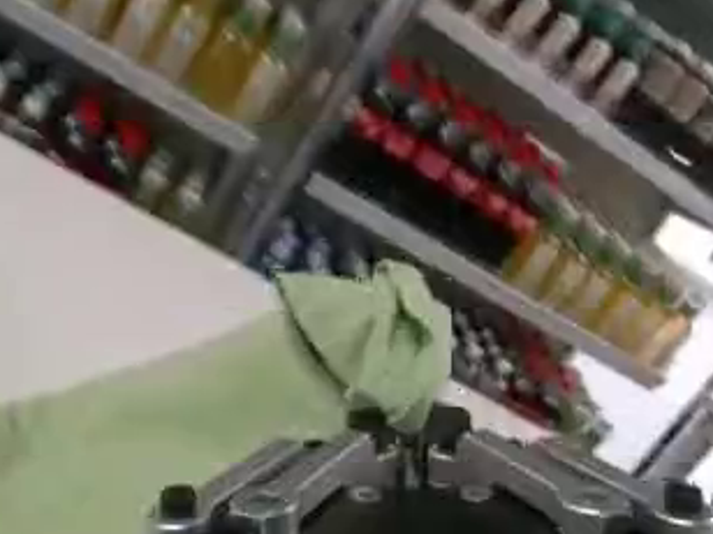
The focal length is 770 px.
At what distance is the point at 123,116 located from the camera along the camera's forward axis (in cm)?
141.1

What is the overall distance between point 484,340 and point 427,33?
65.2 cm

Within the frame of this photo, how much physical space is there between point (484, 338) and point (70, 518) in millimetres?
1391

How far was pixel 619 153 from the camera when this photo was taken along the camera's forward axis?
1.45 metres

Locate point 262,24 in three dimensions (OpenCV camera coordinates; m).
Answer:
(-0.157, -0.408, 1.265)

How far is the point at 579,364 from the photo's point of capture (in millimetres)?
2085

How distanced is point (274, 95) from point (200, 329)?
2.819 feet

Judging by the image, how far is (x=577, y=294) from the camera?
1537 millimetres

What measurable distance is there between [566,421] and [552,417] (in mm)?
35

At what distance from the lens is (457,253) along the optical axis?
56.00 inches

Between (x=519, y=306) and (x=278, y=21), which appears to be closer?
(x=278, y=21)

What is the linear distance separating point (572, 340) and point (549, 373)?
0.11 m

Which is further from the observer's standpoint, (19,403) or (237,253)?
(237,253)

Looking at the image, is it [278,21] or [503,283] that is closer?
[278,21]

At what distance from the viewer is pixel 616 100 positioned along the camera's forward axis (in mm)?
1434

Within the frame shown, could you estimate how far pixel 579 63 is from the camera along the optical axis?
1374 millimetres

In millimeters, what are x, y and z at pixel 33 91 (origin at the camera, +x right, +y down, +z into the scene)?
(-545, -298, 1277)

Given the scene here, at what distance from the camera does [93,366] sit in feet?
1.27

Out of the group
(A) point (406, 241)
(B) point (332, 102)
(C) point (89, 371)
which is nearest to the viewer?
(C) point (89, 371)

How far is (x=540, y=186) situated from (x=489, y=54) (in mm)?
272

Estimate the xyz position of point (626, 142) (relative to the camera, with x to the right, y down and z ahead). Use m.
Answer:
(0.512, -0.237, 1.435)

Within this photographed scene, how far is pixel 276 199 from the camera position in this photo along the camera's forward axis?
4.090 ft

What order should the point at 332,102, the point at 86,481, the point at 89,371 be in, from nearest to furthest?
the point at 86,481
the point at 89,371
the point at 332,102
